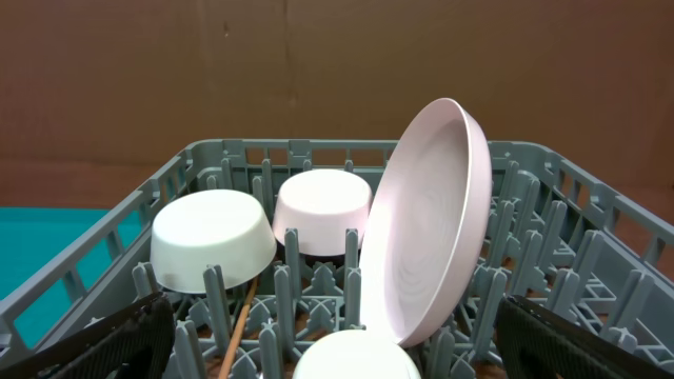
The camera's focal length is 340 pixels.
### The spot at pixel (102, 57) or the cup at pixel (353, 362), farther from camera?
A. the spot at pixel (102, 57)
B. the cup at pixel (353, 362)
A.

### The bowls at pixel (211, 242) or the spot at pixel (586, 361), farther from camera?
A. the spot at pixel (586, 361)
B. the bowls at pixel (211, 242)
B.

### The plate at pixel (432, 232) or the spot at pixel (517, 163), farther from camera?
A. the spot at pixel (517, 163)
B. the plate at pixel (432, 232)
A.

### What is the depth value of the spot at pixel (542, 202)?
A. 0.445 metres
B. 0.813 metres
A.

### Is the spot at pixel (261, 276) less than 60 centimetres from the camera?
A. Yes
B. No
A.

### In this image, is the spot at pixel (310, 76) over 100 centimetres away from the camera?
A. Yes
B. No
B.

